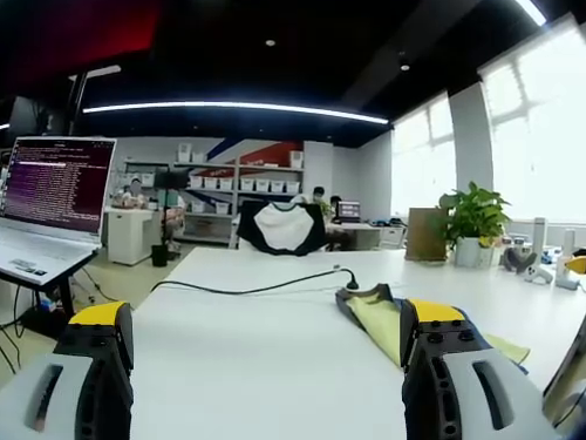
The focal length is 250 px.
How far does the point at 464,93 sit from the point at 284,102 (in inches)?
112.09

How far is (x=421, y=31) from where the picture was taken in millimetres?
1662

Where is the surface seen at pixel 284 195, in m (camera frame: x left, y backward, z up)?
(0.187, -5.282, 0.528)

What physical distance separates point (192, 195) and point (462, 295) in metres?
5.319

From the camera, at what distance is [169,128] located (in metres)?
4.808

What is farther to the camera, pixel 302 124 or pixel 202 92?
pixel 302 124

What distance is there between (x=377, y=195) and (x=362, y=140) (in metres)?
1.423

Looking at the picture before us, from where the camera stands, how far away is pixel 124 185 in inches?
188.20

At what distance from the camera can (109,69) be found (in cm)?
194.1

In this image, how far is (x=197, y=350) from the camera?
0.322 metres

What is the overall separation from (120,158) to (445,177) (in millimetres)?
6611

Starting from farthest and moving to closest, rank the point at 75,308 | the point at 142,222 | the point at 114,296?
the point at 142,222 → the point at 114,296 → the point at 75,308

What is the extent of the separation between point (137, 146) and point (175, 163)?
1176 millimetres

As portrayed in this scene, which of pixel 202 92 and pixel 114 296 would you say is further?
pixel 202 92

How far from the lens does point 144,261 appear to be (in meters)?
3.297

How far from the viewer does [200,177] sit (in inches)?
200.02

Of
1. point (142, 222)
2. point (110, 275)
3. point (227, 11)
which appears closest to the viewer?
point (227, 11)

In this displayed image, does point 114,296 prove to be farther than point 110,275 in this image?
No

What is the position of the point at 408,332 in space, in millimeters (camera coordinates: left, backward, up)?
(-52, -93, -51)

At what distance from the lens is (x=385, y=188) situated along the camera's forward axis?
15.114 ft

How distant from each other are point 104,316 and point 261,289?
0.553 m

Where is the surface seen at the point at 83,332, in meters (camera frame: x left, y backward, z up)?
(0.079, -0.063, -0.048)

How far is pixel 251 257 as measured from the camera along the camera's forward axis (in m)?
1.055
